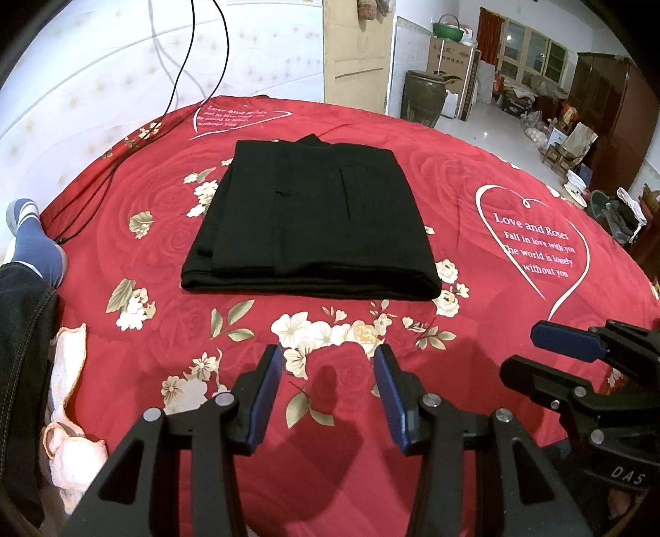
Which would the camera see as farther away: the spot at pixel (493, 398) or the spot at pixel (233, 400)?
the spot at pixel (493, 398)
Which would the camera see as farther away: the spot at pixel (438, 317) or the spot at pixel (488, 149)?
the spot at pixel (488, 149)
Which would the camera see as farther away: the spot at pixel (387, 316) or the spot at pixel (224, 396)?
the spot at pixel (387, 316)
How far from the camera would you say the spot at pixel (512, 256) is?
about 221 millimetres
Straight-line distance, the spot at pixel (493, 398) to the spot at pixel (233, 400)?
about 183 millimetres
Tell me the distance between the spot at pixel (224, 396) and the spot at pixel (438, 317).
about 169 millimetres
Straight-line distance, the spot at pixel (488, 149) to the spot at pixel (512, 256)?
about 2224 millimetres
